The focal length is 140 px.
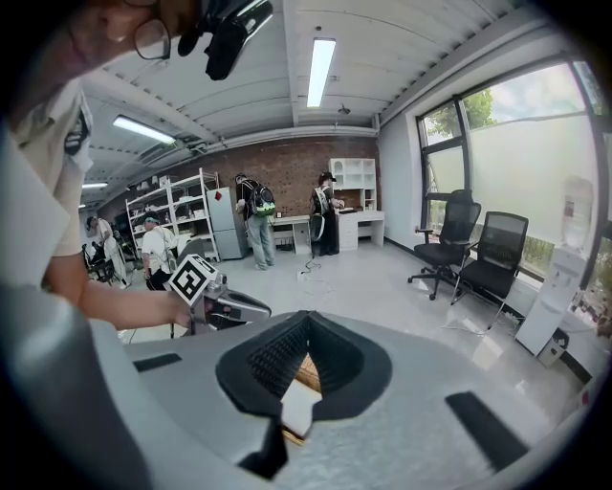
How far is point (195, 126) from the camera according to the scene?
193.1cm

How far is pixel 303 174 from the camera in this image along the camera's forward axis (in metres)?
3.123

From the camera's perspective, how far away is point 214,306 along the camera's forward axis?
0.215m

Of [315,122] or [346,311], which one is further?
[315,122]

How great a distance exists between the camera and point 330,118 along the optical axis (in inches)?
103.62

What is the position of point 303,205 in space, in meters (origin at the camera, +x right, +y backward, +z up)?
(-0.061, -3.324, 0.816)

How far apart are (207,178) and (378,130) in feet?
12.772

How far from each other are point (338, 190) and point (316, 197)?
996 mm

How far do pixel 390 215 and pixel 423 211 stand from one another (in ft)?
2.437

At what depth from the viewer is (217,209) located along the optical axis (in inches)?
103.76

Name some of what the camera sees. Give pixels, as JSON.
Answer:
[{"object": "white block", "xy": [293, 407]}]

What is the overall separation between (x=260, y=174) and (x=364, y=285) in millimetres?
3067

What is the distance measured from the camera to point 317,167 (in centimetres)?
309.0

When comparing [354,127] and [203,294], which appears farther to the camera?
[354,127]

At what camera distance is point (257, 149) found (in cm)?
291.2

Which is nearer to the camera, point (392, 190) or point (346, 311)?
point (346, 311)

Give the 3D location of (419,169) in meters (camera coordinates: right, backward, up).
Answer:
(2.048, -2.066, 1.271)

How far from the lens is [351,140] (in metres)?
2.923
